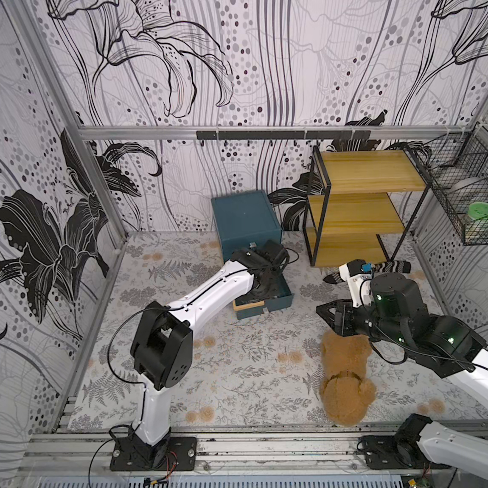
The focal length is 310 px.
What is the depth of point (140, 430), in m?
0.63
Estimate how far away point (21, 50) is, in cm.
73.5
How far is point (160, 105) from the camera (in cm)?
89.3
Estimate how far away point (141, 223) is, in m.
1.24
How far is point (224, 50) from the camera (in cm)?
79.0
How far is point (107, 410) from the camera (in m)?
0.82
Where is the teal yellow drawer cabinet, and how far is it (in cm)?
(241, 223), 95.7 cm
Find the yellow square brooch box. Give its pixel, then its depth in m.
(239, 304), 0.897 m
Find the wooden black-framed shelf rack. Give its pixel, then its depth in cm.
(343, 221), 100.4 cm
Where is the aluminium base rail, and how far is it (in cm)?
(49, 452), 77.2 cm
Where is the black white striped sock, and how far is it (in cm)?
(400, 266), 110.3 cm
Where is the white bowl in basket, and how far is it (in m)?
(474, 189), 0.805 m
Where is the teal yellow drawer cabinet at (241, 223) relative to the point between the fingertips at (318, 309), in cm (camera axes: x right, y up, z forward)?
-18.3, 22.1, 27.3
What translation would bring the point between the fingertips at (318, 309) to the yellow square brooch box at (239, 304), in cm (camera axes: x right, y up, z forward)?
-18.5, -1.9, 21.3
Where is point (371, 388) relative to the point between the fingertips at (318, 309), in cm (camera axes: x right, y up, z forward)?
13.9, -20.0, 6.0
